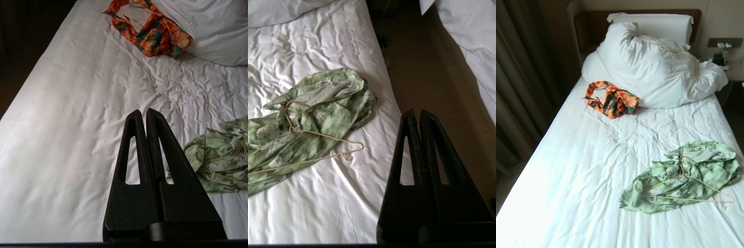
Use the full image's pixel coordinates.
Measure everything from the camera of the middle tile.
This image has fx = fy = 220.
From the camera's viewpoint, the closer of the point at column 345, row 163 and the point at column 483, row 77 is the point at column 345, row 163.
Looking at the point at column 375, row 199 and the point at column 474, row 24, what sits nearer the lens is the point at column 375, row 199.
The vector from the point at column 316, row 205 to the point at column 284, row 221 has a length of 9.2 cm.
